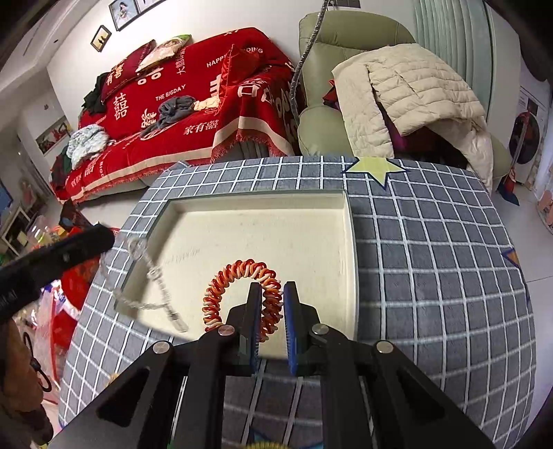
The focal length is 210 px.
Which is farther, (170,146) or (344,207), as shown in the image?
(170,146)

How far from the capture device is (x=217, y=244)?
29.4 centimetres

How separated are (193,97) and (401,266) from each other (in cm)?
161.4

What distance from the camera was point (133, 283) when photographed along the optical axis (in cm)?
25.5

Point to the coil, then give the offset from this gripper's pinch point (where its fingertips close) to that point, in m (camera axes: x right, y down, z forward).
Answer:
[214, 292], offset (-0.036, -0.002, -0.004)

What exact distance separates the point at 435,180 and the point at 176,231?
469 millimetres

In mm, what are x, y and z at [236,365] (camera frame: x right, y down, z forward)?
(-12, 45, 64)

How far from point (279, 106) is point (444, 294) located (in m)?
0.914

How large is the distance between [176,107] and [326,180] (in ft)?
4.181

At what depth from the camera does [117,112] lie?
4.492ft

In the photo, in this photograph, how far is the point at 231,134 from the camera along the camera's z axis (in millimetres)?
837

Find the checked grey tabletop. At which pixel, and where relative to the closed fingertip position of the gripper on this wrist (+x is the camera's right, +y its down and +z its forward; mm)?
[431,259], offset (204, -7, 84)

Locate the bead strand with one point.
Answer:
[155,276]

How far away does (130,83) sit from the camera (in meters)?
1.183

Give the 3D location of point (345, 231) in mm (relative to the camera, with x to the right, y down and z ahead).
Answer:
(97, -6, 264)

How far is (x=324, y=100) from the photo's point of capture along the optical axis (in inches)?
30.11

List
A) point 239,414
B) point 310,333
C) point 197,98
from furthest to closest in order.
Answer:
point 197,98 → point 239,414 → point 310,333

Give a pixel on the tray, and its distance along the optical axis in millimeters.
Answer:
[349, 241], 235 millimeters

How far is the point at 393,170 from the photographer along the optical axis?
32.5 cm

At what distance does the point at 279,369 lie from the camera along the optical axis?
0.180 meters

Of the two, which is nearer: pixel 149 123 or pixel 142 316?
pixel 142 316
